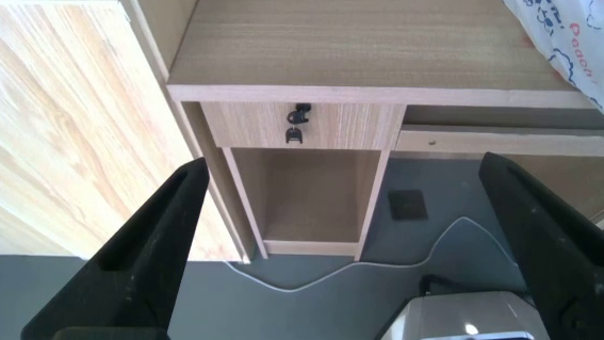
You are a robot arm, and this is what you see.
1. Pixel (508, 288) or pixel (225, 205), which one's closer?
pixel (225, 205)
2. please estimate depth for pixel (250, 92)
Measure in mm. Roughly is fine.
456
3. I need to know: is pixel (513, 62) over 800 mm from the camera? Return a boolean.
False
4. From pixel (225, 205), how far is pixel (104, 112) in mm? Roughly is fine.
288
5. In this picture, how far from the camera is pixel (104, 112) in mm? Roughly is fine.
505
